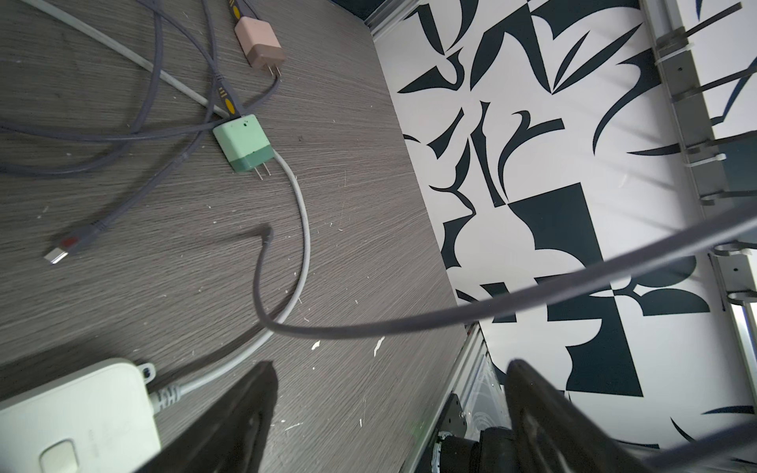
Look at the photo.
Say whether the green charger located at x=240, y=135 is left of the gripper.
yes
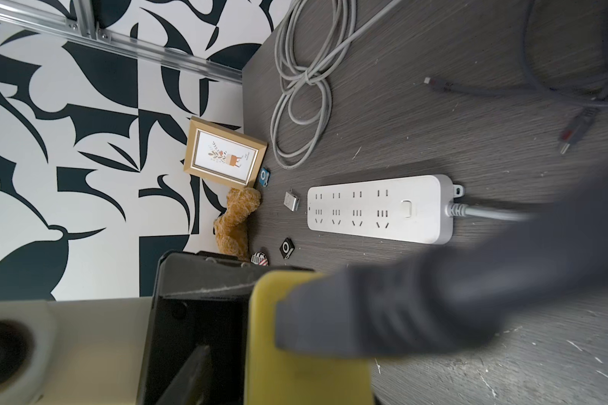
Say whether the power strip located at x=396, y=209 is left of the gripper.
no
